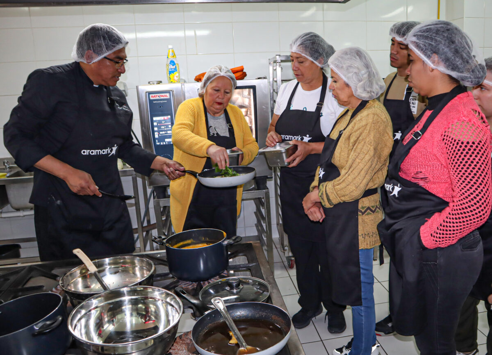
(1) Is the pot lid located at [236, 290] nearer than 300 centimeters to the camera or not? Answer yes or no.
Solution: yes
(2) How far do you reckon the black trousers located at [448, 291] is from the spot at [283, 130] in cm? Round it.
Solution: approx. 143 centimeters
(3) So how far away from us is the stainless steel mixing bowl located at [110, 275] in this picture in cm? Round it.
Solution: approx. 197 centimeters
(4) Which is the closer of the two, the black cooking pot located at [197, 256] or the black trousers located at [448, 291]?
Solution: the black cooking pot
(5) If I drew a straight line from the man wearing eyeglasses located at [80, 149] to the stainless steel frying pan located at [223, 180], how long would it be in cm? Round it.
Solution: approx. 69 centimeters
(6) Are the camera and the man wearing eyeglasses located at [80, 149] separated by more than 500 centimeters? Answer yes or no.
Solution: no
